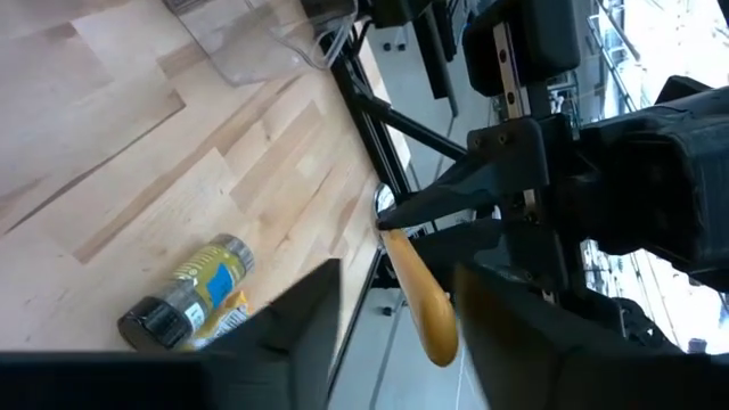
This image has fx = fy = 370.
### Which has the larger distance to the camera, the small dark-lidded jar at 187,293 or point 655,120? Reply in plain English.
Farther: the small dark-lidded jar at 187,293

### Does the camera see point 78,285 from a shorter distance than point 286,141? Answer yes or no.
Yes.

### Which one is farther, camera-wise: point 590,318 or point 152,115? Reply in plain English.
Point 152,115 is farther.

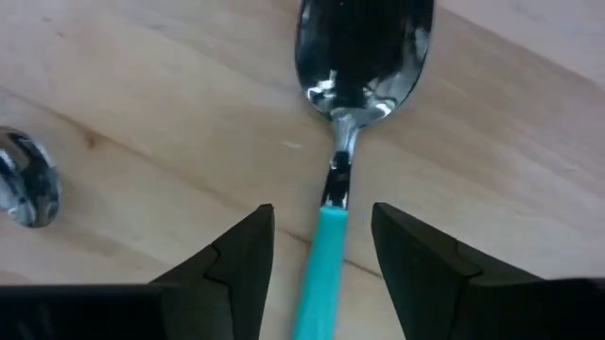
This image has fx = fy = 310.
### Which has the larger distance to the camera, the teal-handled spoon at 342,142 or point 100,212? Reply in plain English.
Farther: point 100,212

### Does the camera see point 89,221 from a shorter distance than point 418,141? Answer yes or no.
No.

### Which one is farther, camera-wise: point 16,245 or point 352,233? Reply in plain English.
Point 16,245 is farther.

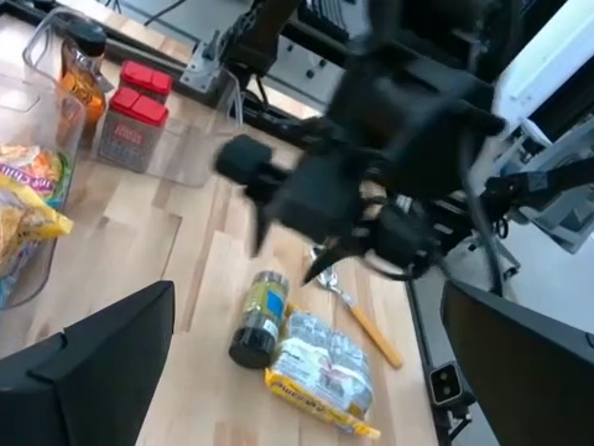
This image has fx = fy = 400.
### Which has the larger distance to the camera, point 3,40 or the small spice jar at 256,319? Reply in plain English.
Farther: point 3,40

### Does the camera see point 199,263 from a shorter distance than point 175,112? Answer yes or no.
Yes.

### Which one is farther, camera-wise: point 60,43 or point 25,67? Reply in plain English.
Point 60,43 is farther.

